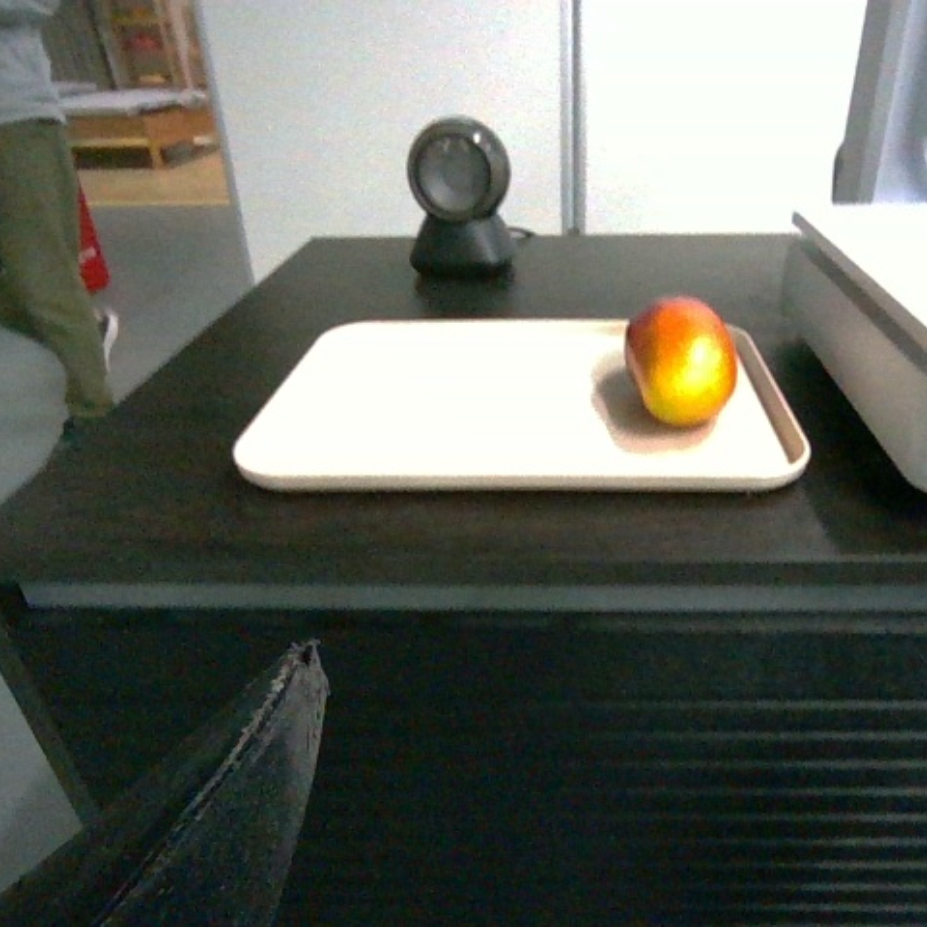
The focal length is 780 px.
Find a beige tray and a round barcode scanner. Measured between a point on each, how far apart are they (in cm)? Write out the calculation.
Beige tray: at (568, 416), depth ≈ 46.4 cm
Round barcode scanner: at (456, 159), depth ≈ 68.0 cm
Gap across the image ≈ 26.2 cm
Depth gap = 68.0 - 46.4 = 21.6 cm
Total distance = sqrt(gap across the image^2 + depth gap^2) = sqrt(26.2^2 + 21.6^2) = 34.0 cm
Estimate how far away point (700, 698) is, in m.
0.38
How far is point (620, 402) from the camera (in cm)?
47.8
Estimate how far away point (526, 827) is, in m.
0.41
